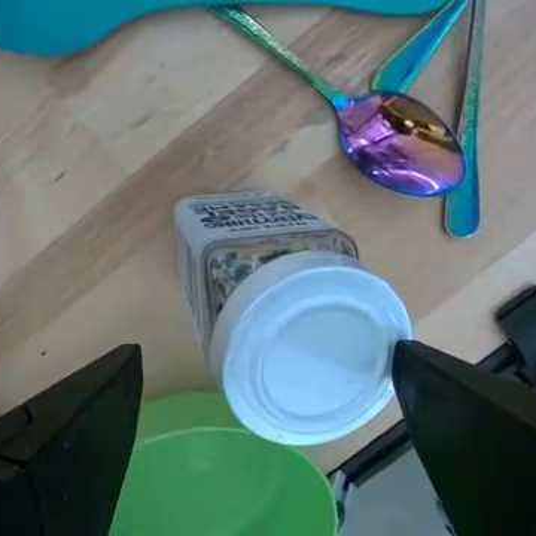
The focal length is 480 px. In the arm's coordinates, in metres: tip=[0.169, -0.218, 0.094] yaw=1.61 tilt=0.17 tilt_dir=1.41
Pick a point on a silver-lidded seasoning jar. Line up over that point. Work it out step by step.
Silver-lidded seasoning jar: pixel (240, 228)
Going straight down, the gripper lands at: (264, 357)
Offset right in the picture ≈ 0.002 m
Offset up in the picture ≈ 0.019 m
Picture right, in the arm's axes = (cos(yaw), sin(yaw)) = (cos(1.61), sin(1.61)) = (-0.039, 0.999)
Picture up, in the arm's axes = (-sin(yaw), cos(yaw)) = (-0.999, -0.039)
Move = offset right × picture right + offset up × picture up = 0.002 × (-0.039, 0.999) + 0.019 × (-0.999, -0.039) = (-0.019, 0.001) m
Goal = tip + move = (0.169, -0.218) + (-0.019, 0.001) = (0.150, -0.217) m
Length of the move = √((-0.019)² + 0.001²) = 0.019 m
Lined up before the move (within 0.02 m)? 0.019 < 0.02, so yes
